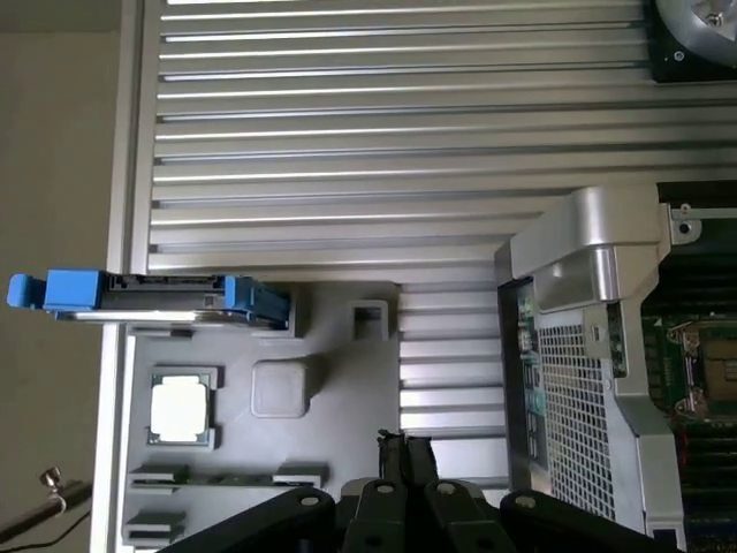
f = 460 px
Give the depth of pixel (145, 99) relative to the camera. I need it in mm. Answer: Estimated at 411 mm.
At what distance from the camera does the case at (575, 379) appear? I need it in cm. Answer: Roughly 25.9 cm from the viewpoint.
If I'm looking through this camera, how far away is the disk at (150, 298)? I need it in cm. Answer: Around 22.8 cm.
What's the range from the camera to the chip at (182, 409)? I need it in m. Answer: Estimated at 0.349 m.
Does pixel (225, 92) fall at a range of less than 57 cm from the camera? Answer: yep
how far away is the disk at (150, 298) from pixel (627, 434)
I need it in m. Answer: Just about 0.240 m.
